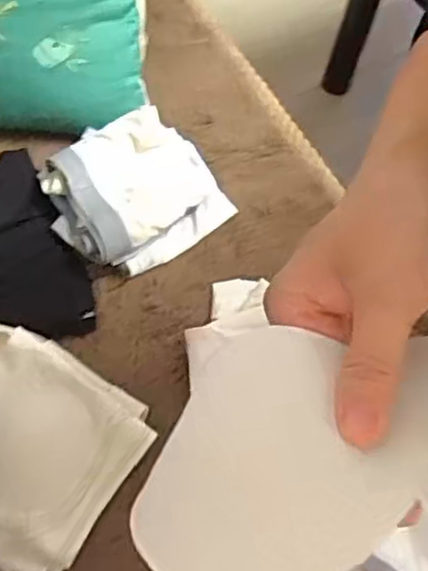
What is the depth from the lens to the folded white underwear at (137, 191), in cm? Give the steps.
Opposite edges: (62, 239), (197, 149)
True span across the view ≈ 18.0 cm
Span in pixels = √((197 - 62)² + (239 - 149)²) = 162 px
Focal length ≈ 680 px
Depth = focal length · true span / span in pixels = 680 · 18.0 / 162 = 75.6 cm
